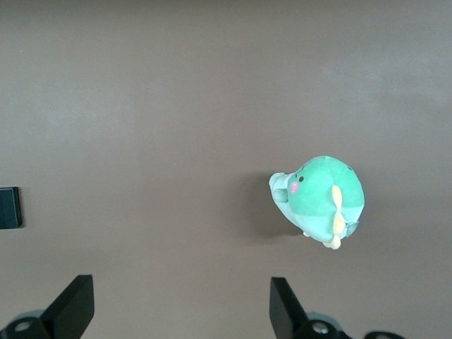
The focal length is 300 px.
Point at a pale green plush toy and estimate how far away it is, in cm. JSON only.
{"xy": [319, 196], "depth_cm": 40.6}
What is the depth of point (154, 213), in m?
0.604
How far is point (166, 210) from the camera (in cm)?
60.2
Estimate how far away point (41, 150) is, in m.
0.600
